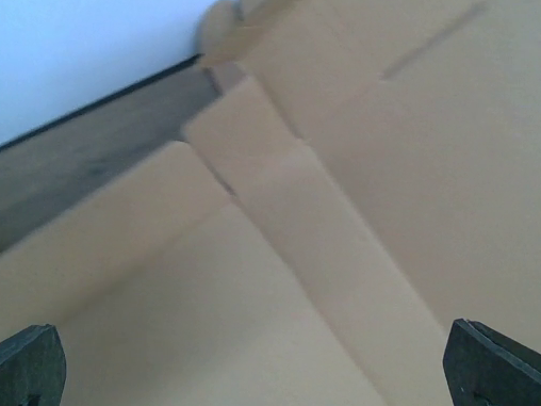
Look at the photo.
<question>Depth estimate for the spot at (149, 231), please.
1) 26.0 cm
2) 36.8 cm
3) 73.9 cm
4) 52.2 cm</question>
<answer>1</answer>
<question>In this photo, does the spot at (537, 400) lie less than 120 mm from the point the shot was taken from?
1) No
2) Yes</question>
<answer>2</answer>
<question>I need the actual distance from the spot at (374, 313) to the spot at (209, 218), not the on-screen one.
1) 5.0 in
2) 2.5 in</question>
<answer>1</answer>
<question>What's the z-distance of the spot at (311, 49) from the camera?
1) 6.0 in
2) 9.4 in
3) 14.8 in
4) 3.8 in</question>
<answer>2</answer>
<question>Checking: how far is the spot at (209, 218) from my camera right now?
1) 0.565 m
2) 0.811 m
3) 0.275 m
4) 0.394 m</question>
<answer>3</answer>
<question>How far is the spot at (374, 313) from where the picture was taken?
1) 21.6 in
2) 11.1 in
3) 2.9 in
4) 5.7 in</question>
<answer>2</answer>
